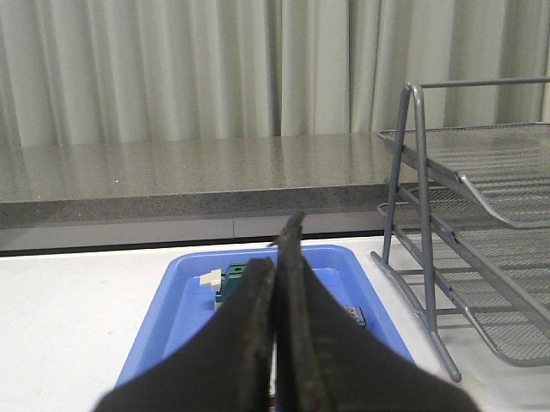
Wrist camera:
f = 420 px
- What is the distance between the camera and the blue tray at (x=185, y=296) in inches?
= 22.0
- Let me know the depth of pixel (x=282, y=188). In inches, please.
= 28.1
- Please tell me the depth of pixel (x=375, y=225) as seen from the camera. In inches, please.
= 29.2
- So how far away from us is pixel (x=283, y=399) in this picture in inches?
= 3.6
